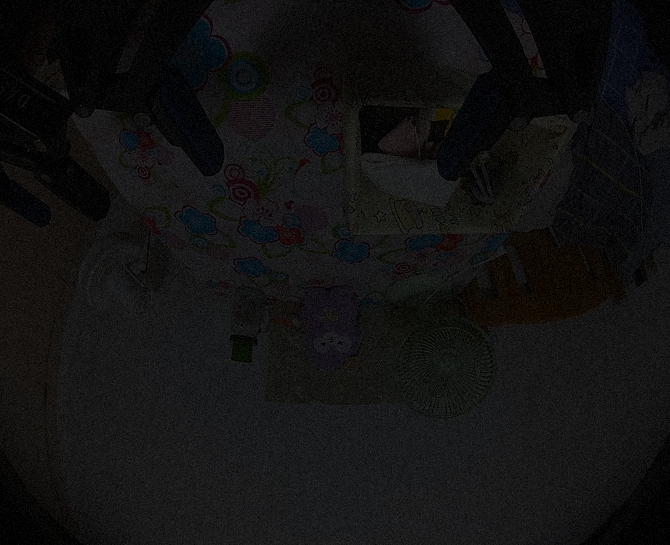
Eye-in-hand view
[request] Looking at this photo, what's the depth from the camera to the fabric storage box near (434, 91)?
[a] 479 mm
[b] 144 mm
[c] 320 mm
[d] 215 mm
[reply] [b]
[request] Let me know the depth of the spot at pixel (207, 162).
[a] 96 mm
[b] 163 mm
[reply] [a]
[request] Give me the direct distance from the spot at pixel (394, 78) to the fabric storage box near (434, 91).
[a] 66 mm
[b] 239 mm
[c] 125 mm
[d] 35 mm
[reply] [d]
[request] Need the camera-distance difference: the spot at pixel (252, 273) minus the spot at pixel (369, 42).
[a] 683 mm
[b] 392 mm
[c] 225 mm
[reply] [b]
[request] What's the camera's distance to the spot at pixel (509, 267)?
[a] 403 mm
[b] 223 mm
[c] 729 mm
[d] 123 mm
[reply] [c]
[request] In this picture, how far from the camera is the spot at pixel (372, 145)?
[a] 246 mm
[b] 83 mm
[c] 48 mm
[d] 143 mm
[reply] [a]
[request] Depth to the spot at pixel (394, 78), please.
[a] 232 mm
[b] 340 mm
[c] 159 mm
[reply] [c]
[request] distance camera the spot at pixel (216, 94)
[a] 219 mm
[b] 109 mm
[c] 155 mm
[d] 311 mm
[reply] [a]
